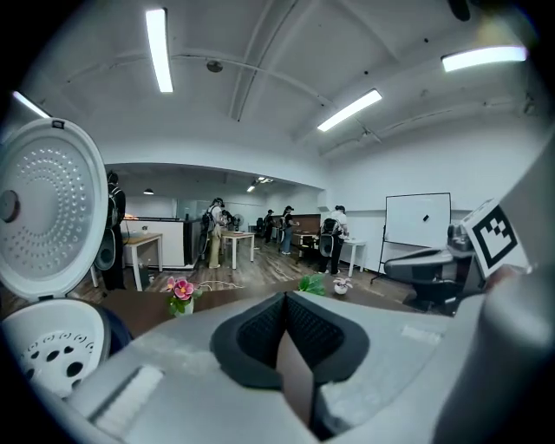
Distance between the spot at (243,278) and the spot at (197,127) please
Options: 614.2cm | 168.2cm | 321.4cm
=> 321.4cm
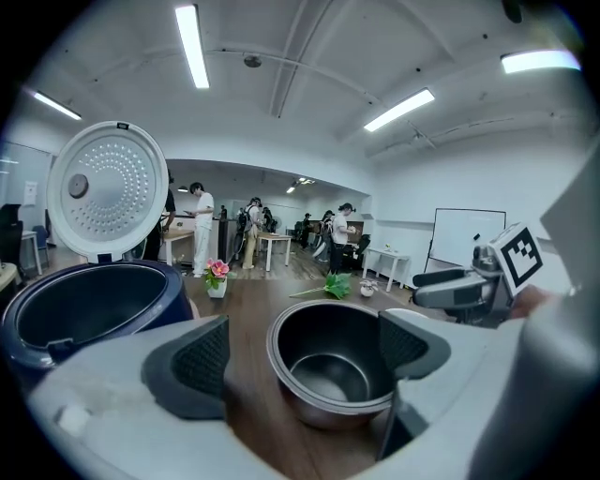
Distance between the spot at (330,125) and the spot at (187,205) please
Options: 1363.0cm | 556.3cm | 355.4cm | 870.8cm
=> 556.3cm
